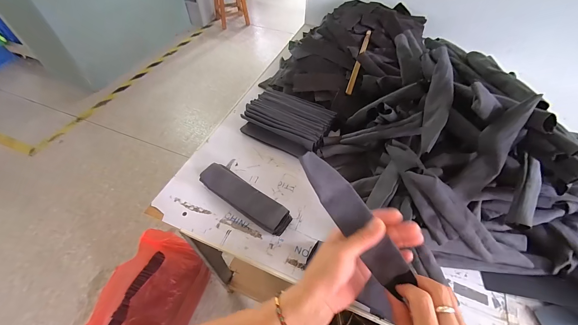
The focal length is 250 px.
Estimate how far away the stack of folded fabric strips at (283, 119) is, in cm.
57.9
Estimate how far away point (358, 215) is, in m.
0.299
